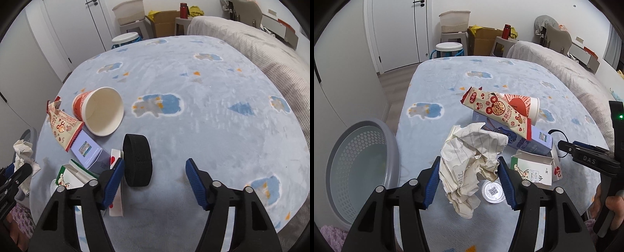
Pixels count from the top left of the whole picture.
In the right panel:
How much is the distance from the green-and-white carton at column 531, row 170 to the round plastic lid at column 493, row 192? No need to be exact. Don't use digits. Seven centimetres.
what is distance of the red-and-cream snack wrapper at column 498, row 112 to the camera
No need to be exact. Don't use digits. Seventeen centimetres.
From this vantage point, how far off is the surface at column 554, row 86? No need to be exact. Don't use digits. Forty centimetres.
